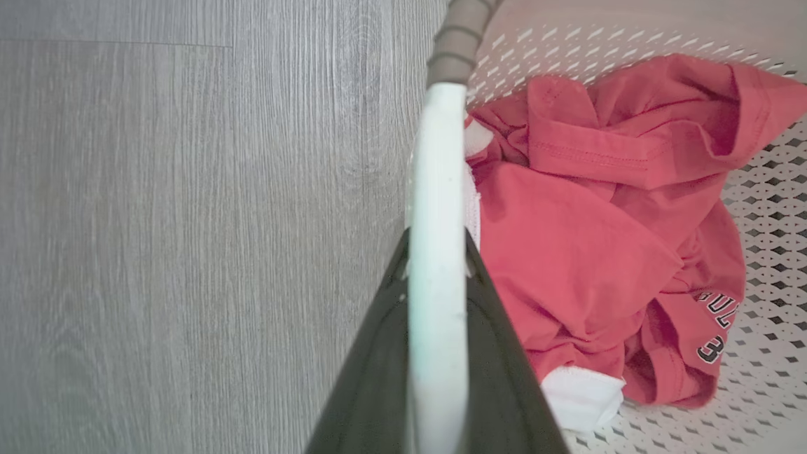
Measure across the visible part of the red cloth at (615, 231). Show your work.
True size ≈ 17.5 cm
Edge pixels: (586, 367), (654, 59)
Apparent size = √((654 - 586)² + (367 - 59)²) = 315 px
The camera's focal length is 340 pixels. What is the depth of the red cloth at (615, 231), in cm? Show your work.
Distance = focal length · true size / apparent size = 340 · 17.5 / 315 = 18.9 cm
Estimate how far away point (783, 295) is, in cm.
22.7
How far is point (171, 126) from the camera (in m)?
0.262
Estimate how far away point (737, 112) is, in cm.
18.3
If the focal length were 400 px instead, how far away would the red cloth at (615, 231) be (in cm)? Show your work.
Distance = focal length · true size / apparent size = 400 · 17.5 / 315 = 22.2 cm
